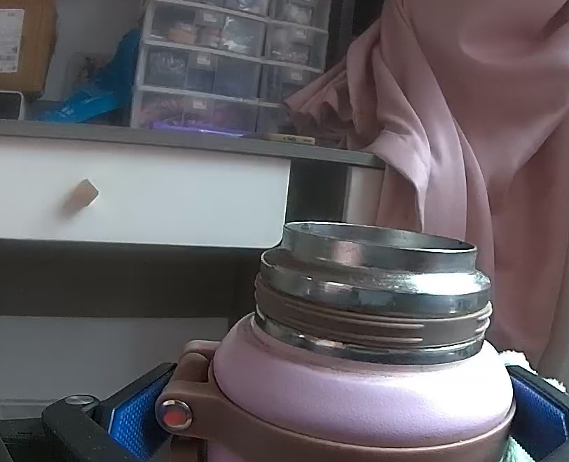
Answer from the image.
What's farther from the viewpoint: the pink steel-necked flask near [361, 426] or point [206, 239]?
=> Farther: point [206, 239]
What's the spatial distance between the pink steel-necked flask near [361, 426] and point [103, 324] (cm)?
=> 125.5 centimeters
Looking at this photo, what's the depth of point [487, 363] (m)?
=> Approximately 0.105 meters.
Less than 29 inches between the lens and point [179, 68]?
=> no
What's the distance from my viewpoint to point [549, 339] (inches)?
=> I'd estimate 33.5 inches.
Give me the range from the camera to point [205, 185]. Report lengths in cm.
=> Around 70.9 centimeters.
